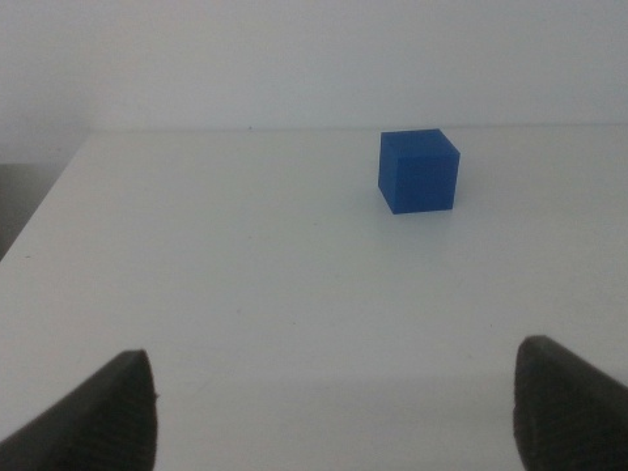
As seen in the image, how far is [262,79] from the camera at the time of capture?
0.601m

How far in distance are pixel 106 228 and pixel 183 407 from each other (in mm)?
206

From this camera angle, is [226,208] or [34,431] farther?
[226,208]

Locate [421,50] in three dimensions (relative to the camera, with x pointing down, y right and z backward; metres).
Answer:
(-0.185, 0.108, -0.591)

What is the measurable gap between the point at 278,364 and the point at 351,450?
0.070 metres

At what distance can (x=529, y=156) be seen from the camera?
58.0cm

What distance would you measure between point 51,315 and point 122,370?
0.301m

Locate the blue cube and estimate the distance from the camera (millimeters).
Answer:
(418, 170), 462 millimeters

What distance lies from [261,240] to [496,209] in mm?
197

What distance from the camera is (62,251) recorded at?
1.441 ft

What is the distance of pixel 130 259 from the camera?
1.412ft

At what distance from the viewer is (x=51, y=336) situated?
35.9 centimetres

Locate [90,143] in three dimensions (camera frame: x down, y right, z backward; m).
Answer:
(-0.094, -0.228, -0.610)

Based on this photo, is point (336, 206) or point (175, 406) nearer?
point (175, 406)

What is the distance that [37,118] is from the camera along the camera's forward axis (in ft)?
2.021

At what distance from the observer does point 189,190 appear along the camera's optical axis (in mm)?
520

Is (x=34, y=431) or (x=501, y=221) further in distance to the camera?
(x=501, y=221)

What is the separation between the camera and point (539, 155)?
1.912ft
